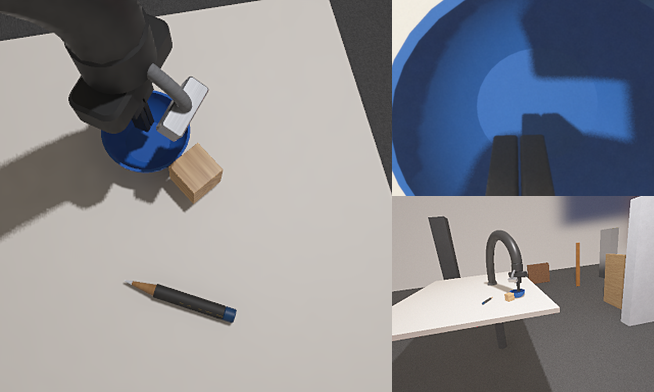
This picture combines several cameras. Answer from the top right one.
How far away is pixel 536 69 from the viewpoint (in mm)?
105

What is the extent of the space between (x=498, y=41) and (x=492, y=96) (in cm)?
2.5

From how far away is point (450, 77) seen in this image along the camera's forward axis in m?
0.094

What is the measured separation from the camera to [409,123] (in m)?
0.084

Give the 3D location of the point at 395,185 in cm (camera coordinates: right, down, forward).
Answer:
(-6.8, 4.7, 12.8)

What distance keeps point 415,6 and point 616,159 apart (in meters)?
0.105

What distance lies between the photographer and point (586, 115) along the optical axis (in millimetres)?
112

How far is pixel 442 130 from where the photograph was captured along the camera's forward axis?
0.326 ft

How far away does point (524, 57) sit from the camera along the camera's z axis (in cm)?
10.4

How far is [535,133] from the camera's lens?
0.376ft

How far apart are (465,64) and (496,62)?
0.045 ft

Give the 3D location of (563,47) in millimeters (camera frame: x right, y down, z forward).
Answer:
(16, -20, 101)

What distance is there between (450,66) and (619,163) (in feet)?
0.258

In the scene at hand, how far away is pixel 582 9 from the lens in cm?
8.1

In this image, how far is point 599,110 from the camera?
111mm

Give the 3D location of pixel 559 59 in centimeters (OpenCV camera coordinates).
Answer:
(1.5, -1.6, 10.4)

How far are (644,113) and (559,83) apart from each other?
0.035m
